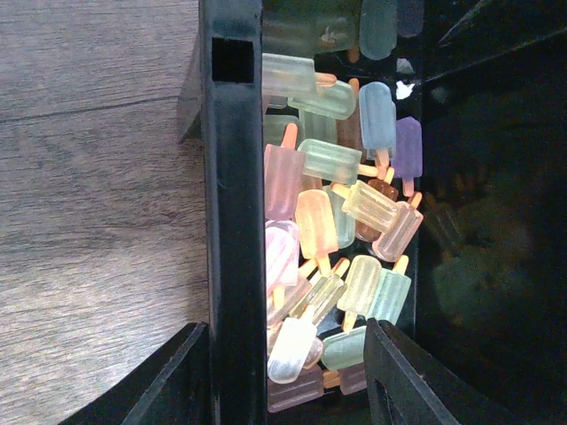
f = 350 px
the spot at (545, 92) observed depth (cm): 11.4
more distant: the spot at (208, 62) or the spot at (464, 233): spot at (464, 233)
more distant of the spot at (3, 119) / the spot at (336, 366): spot at (336, 366)
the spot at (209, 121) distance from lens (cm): 6.6
